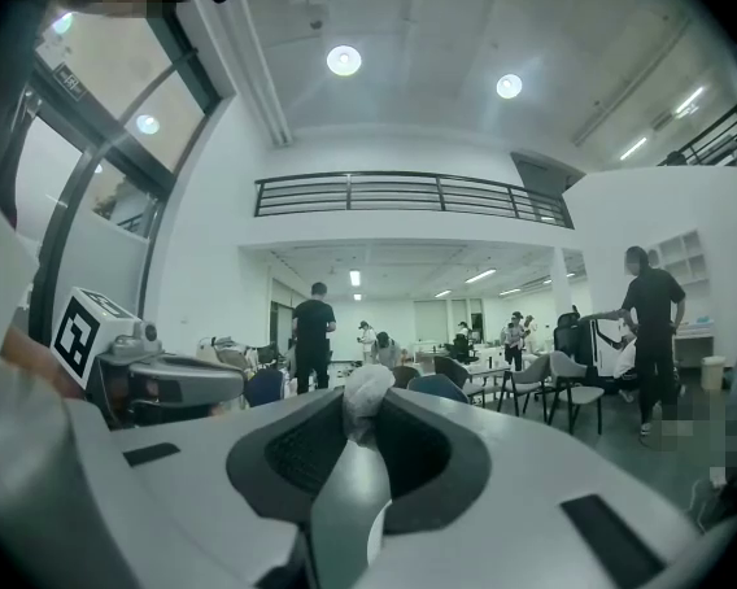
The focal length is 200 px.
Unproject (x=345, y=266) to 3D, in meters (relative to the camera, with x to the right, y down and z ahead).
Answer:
(-0.566, -0.698, 4.877)

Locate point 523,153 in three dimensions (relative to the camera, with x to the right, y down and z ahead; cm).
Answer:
(430.8, -383.5, 392.0)

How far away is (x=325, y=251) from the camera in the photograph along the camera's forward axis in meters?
3.905

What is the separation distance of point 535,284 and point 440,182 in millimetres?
6454

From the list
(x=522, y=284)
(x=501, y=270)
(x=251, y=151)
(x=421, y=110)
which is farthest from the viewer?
(x=522, y=284)

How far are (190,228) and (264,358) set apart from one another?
1888 millimetres

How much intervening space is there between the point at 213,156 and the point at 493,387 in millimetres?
5758

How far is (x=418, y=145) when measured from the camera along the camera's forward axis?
3.795m

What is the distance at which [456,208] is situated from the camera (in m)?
3.452

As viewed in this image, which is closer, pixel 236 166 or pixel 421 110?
pixel 236 166

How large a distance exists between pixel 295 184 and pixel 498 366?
484.8 cm

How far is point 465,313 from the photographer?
7.643m

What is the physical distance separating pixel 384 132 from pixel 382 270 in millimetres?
3425

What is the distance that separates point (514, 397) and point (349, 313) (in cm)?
619.5

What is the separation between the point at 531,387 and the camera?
70.61 inches

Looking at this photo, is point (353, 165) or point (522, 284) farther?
point (522, 284)

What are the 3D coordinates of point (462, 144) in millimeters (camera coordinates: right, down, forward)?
(2354, -3681, 3914)

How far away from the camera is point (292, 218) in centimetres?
297.1

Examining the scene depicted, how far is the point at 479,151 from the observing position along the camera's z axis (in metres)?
3.924

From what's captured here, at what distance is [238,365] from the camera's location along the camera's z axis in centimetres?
179.2

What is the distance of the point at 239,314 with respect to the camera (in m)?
2.905

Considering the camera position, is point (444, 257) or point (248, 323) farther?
point (444, 257)

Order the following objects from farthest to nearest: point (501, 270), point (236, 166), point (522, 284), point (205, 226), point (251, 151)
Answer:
1. point (522, 284)
2. point (501, 270)
3. point (251, 151)
4. point (236, 166)
5. point (205, 226)
